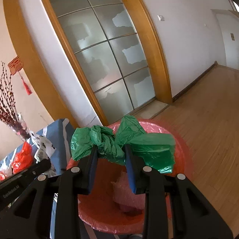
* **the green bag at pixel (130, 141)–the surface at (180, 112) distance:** 57.9 inches
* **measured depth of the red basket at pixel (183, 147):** 7.6 inches
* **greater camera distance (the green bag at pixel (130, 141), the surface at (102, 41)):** the surface at (102, 41)
